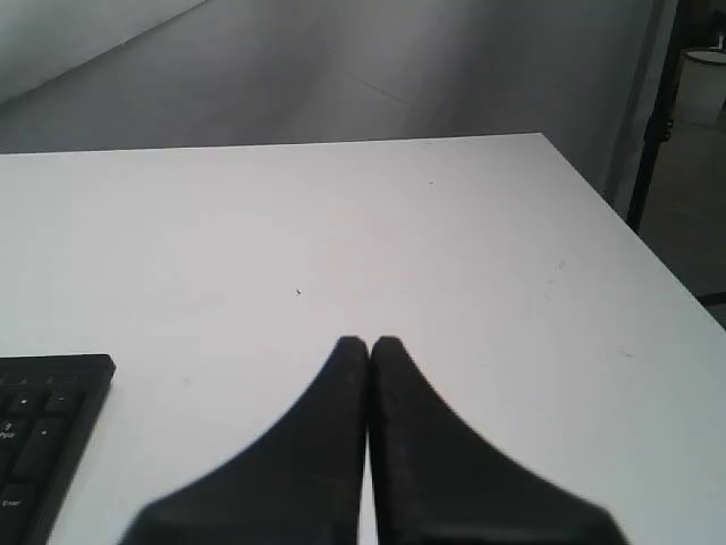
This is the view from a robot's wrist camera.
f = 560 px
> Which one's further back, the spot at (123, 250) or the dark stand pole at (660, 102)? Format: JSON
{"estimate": "dark stand pole at (660, 102)"}
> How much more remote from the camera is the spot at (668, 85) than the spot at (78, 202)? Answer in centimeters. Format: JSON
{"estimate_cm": 26.2}
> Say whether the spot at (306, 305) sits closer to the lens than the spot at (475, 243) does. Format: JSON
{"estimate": true}
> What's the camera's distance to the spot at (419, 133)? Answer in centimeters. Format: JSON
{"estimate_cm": 81.5}
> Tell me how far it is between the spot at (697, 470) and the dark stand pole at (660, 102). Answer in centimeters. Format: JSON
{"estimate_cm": 64.7}
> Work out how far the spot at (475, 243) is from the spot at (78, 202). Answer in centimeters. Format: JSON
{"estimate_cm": 35.8}
